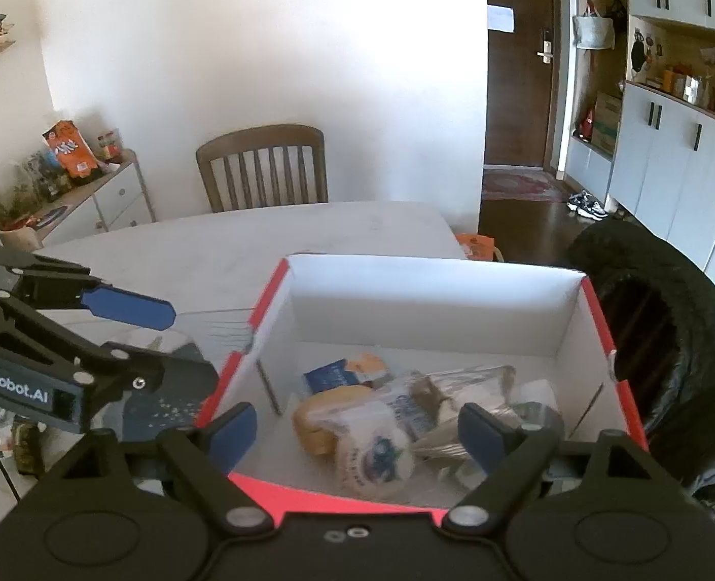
Input: How far away does the spot at (476, 43) sit from the point where this was shot, in millimeters? Roughly is fine.
Output: I'd say 1010 millimetres.
Input: Can you tell if the spot at (90, 554) is more than 20 millimetres away from the camera? Yes or no?
Output: yes
Input: Okay, the spot at (480, 105) versus the spot at (620, 52): which one's closer to the camera?
Output: The spot at (480, 105) is nearer the lens.
